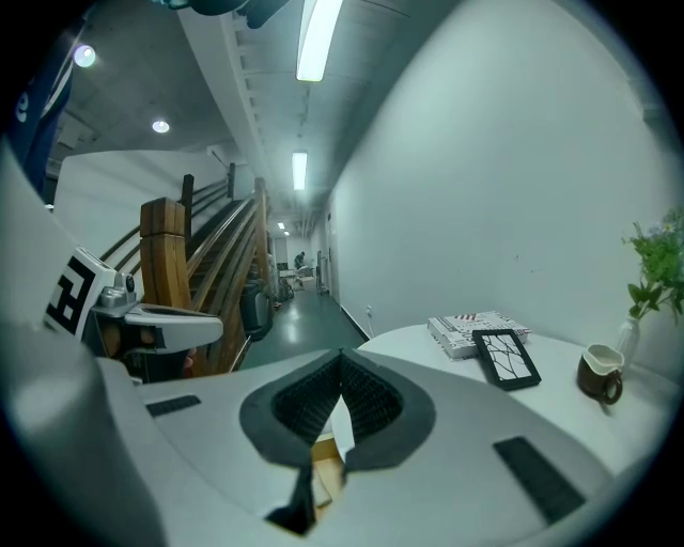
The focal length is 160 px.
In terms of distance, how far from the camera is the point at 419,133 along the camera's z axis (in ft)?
2.178

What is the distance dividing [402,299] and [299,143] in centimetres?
236.6

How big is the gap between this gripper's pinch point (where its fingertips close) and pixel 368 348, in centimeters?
33.3

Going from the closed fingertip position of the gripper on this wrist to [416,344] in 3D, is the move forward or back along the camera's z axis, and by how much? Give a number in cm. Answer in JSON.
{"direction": "forward", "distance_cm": 28.0}

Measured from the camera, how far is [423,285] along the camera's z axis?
2.673 feet

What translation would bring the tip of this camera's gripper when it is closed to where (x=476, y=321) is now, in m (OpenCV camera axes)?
(0.399, 0.091, 0.273)

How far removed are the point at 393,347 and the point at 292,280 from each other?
13.922 ft

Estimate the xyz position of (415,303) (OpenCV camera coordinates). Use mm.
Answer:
(436, 190, 893)

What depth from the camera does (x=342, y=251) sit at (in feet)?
8.005

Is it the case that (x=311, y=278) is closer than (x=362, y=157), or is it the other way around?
(x=362, y=157)

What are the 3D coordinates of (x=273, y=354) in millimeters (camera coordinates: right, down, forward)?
(-719, 876, 1538)

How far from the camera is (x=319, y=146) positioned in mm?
2025

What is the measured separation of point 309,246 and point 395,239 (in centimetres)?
372.2

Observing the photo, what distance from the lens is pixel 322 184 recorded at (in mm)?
3043

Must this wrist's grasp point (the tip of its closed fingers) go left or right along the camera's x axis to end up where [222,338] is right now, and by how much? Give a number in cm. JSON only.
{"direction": "left", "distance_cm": 95.2}

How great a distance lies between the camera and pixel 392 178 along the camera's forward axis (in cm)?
99.3

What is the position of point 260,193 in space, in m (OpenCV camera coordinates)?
(-1.277, -1.234, 2.272)

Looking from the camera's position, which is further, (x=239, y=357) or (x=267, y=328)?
(x=267, y=328)

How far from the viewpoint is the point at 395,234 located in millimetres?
1039

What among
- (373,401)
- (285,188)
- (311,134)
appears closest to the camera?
(373,401)

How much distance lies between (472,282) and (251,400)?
0.726 m

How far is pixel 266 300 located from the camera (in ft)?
6.815

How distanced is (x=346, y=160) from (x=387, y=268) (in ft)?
5.361

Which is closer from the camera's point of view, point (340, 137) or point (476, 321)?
point (476, 321)

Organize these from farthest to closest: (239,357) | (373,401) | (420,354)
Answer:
(239,357)
(420,354)
(373,401)

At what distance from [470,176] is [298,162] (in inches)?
80.67

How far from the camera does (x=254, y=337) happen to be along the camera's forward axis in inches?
68.43
